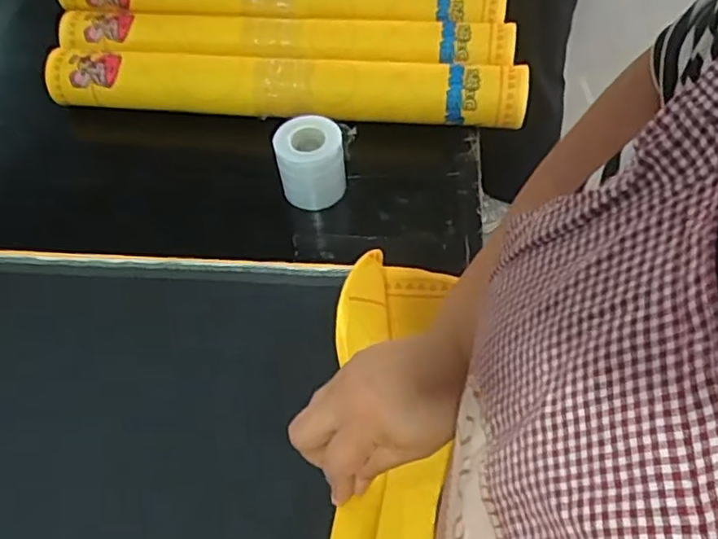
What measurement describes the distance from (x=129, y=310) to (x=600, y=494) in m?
0.458

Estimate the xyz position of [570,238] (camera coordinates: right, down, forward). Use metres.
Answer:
(0.081, -0.012, 0.245)

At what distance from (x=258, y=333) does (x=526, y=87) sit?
353 mm

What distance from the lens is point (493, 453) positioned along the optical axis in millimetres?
234

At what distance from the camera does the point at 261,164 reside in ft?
2.500

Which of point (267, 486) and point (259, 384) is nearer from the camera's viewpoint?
point (267, 486)

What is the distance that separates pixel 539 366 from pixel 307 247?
39.2 cm

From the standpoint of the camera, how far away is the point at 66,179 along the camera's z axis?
66.6 centimetres

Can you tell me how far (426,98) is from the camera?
0.650 m

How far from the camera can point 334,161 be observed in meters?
0.581

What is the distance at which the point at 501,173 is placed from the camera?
1.420 meters

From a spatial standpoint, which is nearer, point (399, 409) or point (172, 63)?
point (399, 409)

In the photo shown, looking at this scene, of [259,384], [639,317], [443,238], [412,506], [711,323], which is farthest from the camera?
[443,238]

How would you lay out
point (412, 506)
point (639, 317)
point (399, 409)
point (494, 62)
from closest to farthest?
1. point (639, 317)
2. point (399, 409)
3. point (412, 506)
4. point (494, 62)

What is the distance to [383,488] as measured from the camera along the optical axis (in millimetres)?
439

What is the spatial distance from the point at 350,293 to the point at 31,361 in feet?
0.943

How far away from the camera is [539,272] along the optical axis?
9.91 inches

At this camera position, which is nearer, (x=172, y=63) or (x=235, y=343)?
(x=235, y=343)

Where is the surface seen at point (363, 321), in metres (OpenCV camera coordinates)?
(0.003, 0.039, 0.473)

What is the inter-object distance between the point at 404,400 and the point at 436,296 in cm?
16.2

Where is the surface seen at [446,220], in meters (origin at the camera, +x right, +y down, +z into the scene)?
(0.083, -0.047, 0.601)

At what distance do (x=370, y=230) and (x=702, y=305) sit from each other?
433 mm

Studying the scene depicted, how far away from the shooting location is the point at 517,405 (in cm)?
23.1
